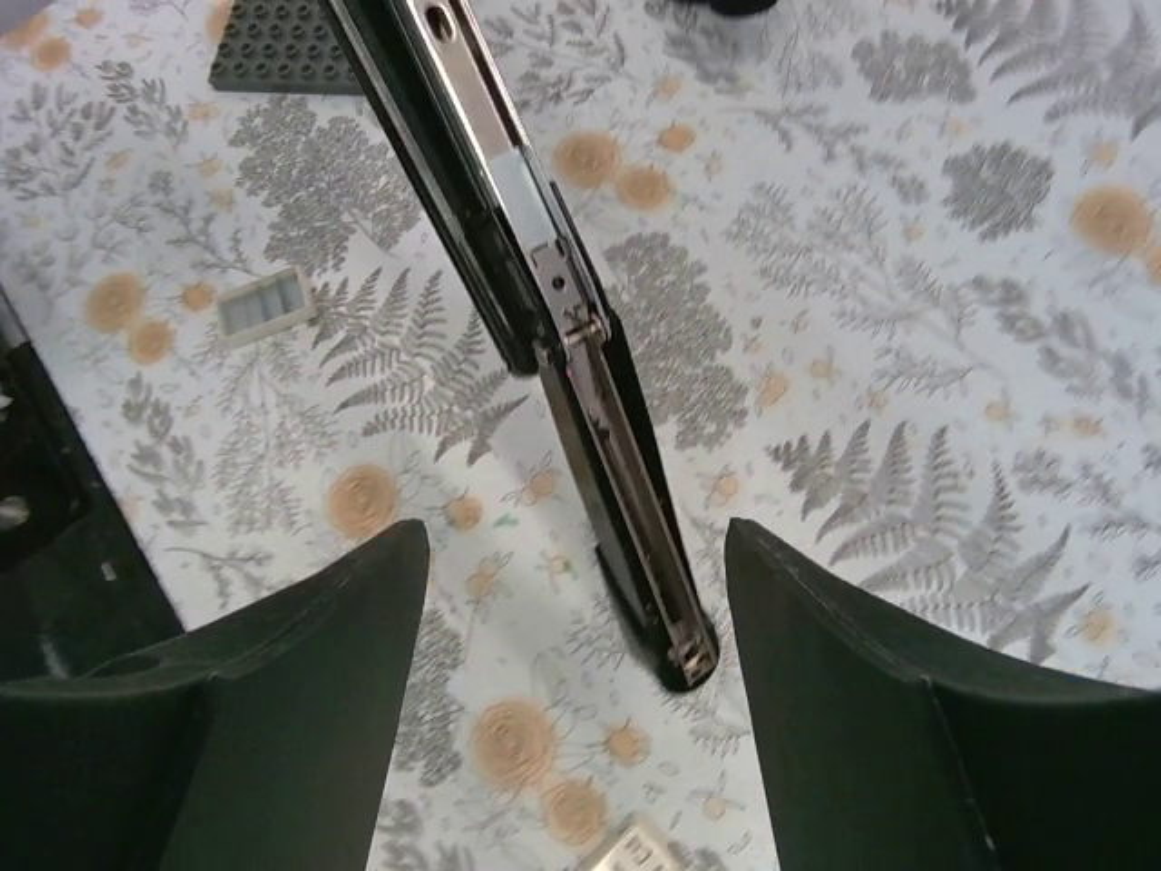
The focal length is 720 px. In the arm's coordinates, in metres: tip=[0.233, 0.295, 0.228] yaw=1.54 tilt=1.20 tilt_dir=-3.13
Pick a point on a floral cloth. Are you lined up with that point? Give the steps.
Floral cloth: pixel (868, 216)
Where the gripper would land if lowered vertically: (619, 622)
Offset right in the picture ≈ 0.141 m
Offset up in the picture ≈ 0.217 m
Picture right, in the arm's axes = (cos(yaw), sin(yaw)) = (cos(1.54), sin(1.54)) = (0.031, 1.000)
Picture up, in the arm's axes = (-sin(yaw), cos(yaw)) = (-1.000, 0.031)
Move = offset right * picture right + offset up * picture up = 0.141 * (0.031, 1.000) + 0.217 * (-1.000, 0.031) = (-0.213, 0.148) m
Target = tip + move = (0.233, 0.295) + (-0.213, 0.148) = (0.020, 0.443) m
Length of the move = sqrt((-0.213)^2 + 0.148^2) = 0.259 m
Lined up (within 0.02 m)? 0.259 >= 0.02, so no
